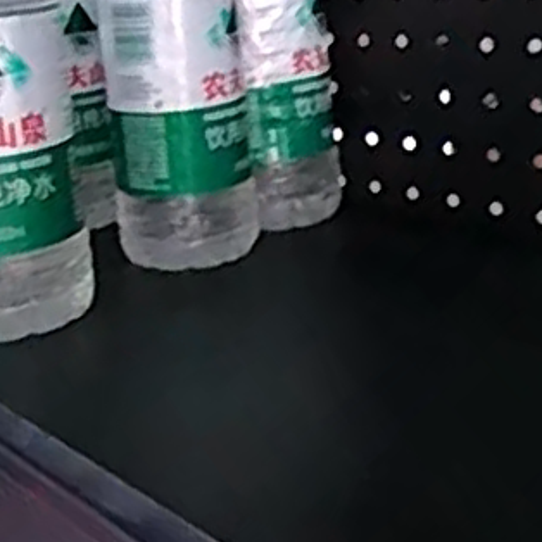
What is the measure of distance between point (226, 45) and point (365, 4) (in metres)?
0.09

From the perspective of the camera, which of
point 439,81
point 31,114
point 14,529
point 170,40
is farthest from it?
point 439,81

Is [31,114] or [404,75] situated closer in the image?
[31,114]

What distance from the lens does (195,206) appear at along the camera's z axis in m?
0.46

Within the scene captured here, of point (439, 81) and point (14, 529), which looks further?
point (439, 81)

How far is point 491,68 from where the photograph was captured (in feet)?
1.50

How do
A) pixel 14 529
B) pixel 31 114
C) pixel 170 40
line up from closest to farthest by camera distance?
pixel 14 529 < pixel 31 114 < pixel 170 40

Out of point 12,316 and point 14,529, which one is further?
point 12,316

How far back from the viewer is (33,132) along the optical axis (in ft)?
1.25

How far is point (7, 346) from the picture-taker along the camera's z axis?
1.340 feet

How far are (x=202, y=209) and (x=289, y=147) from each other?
0.07m

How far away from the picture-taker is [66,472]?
0.31 metres

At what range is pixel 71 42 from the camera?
1.664ft

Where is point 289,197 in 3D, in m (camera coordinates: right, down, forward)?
(0.009, -0.036, 0.511)

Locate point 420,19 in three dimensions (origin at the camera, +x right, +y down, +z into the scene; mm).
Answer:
(69, -115, 479)

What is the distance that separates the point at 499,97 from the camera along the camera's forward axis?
18.10 inches

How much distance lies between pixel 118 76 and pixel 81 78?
75mm

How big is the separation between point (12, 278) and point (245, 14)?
6.58 inches

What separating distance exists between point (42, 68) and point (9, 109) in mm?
20

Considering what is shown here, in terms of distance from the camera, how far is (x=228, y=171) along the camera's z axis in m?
0.46

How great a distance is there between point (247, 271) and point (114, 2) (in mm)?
135

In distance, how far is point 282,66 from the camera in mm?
492

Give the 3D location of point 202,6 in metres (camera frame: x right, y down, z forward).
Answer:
(-0.028, -0.110, 0.431)
